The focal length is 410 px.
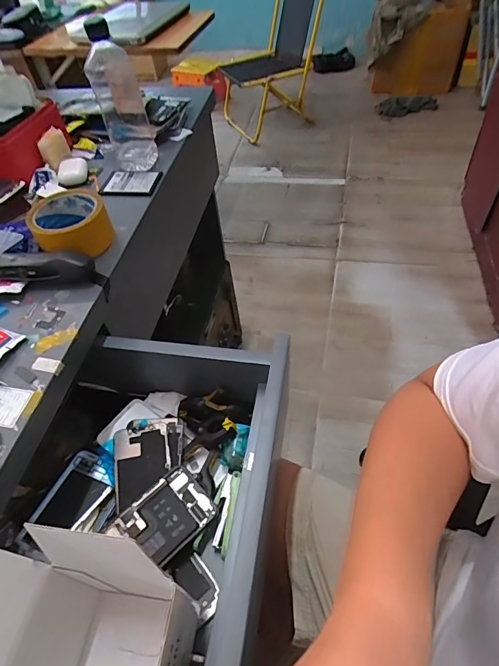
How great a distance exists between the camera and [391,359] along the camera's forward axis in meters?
1.262

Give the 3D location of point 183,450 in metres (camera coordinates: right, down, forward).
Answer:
(-0.081, 0.145, 0.501)

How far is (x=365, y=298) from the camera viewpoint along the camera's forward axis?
4.596 feet

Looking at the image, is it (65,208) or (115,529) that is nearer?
(115,529)

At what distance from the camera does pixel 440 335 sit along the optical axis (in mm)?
1265

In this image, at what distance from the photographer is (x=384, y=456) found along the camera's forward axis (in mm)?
304

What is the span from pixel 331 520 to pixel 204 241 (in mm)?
765

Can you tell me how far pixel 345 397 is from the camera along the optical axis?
3.899 ft

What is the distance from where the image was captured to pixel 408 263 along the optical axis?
4.938 feet

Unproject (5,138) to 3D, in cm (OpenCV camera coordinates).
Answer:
(-35.4, -28.3, 59.2)

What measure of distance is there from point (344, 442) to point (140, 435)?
71.7cm

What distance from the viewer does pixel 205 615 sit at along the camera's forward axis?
407 mm

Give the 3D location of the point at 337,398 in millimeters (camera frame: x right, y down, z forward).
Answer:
(258, 190, 1188)

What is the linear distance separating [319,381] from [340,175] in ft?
4.128

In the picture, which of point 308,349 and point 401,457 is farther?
point 308,349

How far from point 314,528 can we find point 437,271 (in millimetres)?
1260

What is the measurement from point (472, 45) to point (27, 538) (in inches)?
112.48

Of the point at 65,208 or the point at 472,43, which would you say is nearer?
the point at 65,208

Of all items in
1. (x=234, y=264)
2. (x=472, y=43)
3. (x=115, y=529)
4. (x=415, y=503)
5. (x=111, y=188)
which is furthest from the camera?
(x=472, y=43)

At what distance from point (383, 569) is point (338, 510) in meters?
0.281

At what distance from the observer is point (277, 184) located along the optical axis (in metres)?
2.041

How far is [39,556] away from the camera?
43.6 centimetres

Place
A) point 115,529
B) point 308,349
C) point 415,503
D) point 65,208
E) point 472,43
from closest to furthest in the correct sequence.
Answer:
point 415,503, point 115,529, point 65,208, point 308,349, point 472,43
